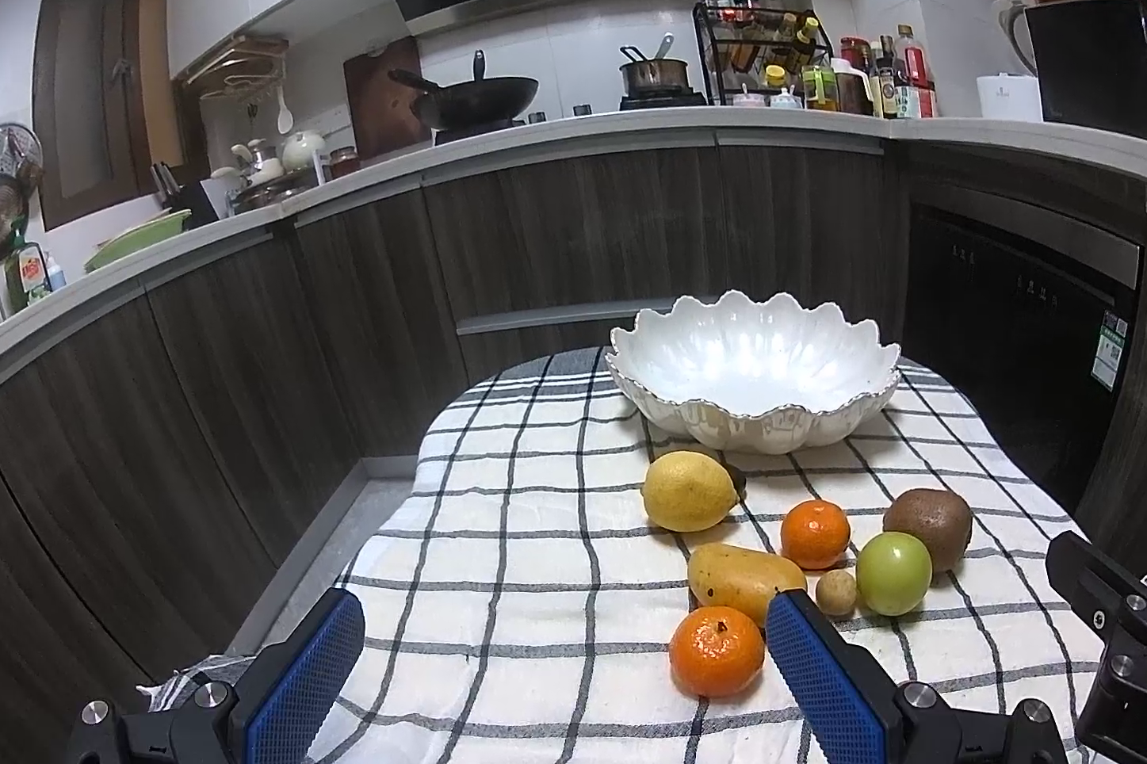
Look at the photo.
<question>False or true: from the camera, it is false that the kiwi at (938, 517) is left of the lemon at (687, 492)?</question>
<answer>true</answer>
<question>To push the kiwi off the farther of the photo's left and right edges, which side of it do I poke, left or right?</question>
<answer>right</answer>
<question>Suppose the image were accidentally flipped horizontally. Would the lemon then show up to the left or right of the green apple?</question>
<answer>right</answer>
